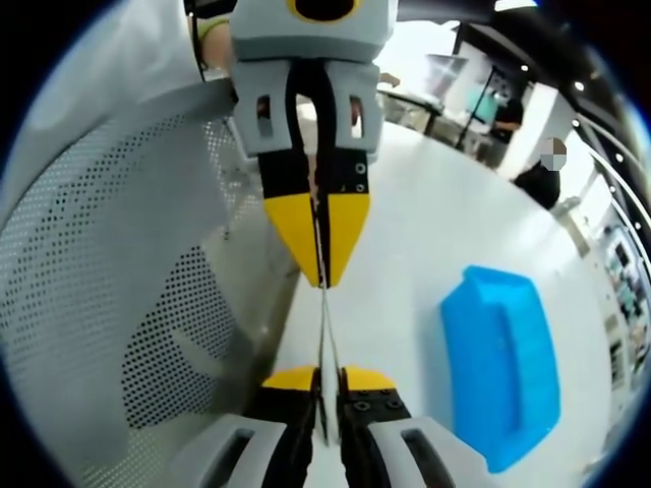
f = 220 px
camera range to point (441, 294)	7.6 in
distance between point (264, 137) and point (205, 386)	6.8 in
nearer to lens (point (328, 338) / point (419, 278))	point (328, 338)
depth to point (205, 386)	5.0 in
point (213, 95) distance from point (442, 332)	10.9 in
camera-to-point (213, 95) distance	4.3 in
